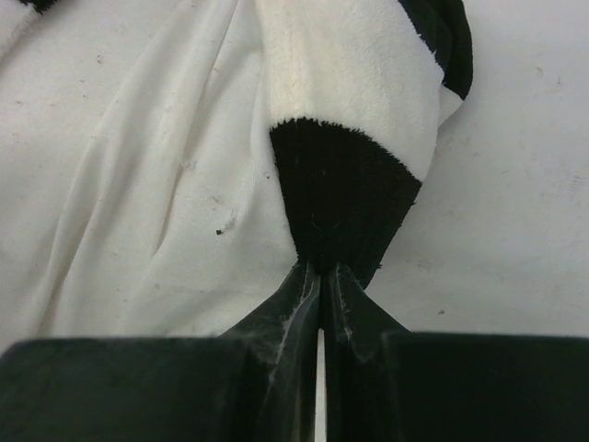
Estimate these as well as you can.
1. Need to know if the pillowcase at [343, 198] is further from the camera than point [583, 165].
nope
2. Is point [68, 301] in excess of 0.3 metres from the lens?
nope
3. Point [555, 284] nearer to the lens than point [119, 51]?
nope
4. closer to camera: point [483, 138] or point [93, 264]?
point [93, 264]
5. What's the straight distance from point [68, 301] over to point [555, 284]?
0.302 metres
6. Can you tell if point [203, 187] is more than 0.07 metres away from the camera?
yep
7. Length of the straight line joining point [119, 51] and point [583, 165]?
0.307 metres
